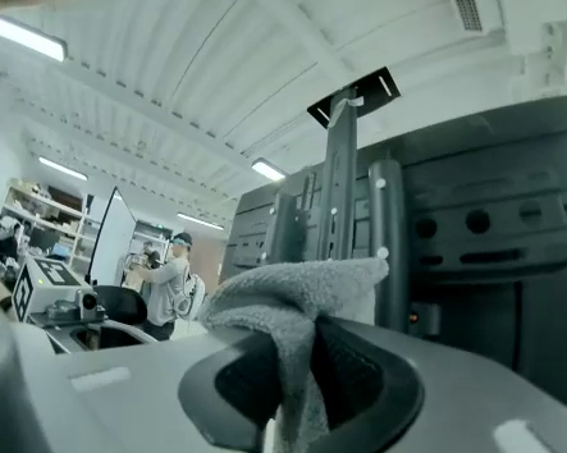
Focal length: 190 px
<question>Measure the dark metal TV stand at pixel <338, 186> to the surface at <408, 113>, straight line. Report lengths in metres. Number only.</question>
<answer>1.8</answer>
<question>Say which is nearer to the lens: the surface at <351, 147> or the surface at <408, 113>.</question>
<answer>surface at <351, 147></answer>
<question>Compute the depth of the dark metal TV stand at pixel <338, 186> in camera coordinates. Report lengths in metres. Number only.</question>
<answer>0.3</answer>
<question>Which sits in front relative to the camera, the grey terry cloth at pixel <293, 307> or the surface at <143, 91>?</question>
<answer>grey terry cloth at pixel <293, 307></answer>
